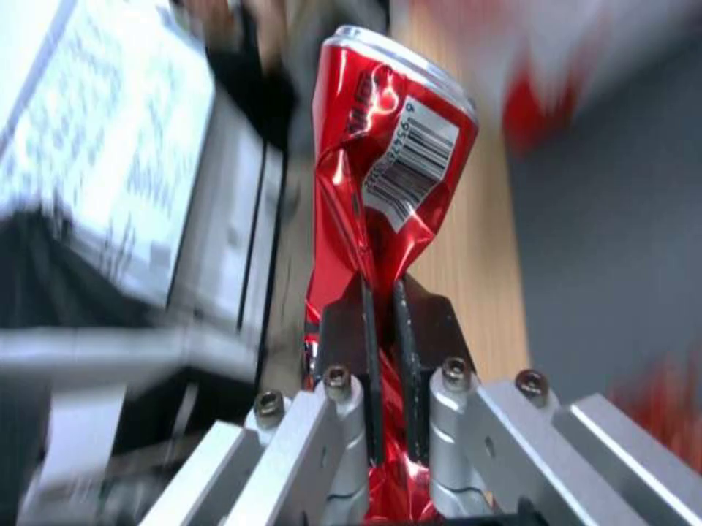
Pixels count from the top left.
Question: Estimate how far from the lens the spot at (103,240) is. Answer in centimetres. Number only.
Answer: 189

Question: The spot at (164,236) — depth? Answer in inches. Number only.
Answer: 84

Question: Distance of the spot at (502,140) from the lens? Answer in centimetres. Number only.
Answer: 53

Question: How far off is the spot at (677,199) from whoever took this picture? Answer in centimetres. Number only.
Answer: 34

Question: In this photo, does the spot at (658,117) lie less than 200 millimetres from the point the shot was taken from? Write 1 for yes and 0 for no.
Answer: 0

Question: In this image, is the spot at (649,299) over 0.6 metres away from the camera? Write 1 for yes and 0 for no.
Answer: 0

